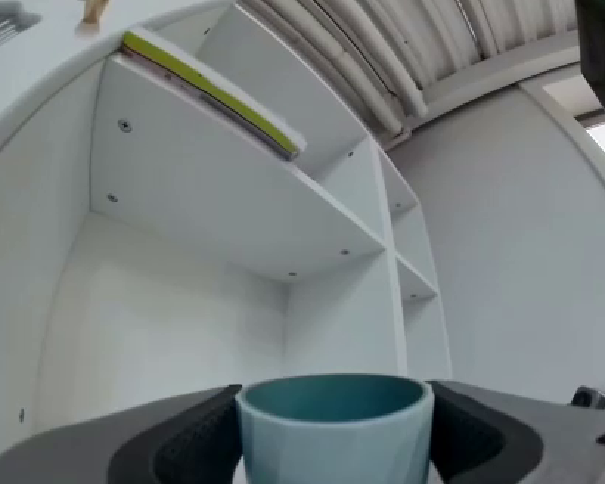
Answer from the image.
point x=384, y=275 z-depth = 0.310 metres
lens-to-point x=281, y=351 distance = 0.400 metres
less depth (point x=496, y=310 vs point x=248, y=154) = Point x=248, y=154
point x=199, y=133 depth estimate = 0.189 metres
